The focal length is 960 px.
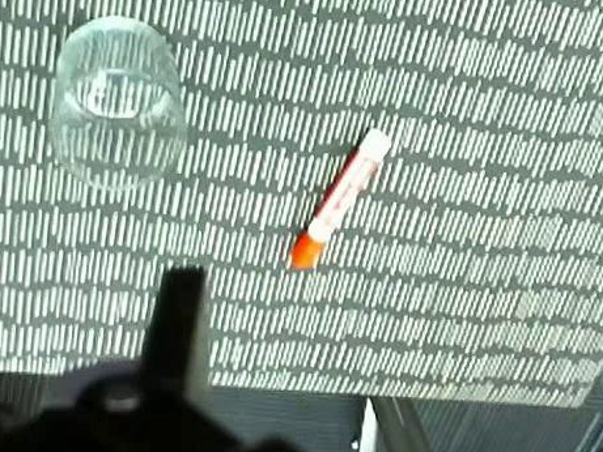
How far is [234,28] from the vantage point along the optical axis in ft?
2.07

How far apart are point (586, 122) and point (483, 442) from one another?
113.8cm

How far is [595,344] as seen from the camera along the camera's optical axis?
84.4 cm

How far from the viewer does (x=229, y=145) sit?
0.68m

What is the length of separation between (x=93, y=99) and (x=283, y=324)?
24.4cm

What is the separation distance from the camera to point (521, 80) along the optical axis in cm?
68.3

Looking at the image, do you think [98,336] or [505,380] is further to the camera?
[505,380]

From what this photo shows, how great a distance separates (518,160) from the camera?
2.389 feet

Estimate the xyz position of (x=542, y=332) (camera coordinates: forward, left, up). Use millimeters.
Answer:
(826, -205, -90)

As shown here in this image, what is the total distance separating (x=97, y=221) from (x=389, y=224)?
220mm

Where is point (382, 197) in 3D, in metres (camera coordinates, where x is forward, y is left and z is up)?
(0.725, -0.061, 0.022)

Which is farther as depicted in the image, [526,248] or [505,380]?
[505,380]

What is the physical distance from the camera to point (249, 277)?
29.15 inches

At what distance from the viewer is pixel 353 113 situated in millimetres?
681

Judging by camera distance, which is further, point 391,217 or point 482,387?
point 482,387

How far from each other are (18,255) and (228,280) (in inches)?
6.16

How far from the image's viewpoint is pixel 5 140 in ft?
2.12

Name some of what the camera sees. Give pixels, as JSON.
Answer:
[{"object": "glass cup", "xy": [119, 106]}]
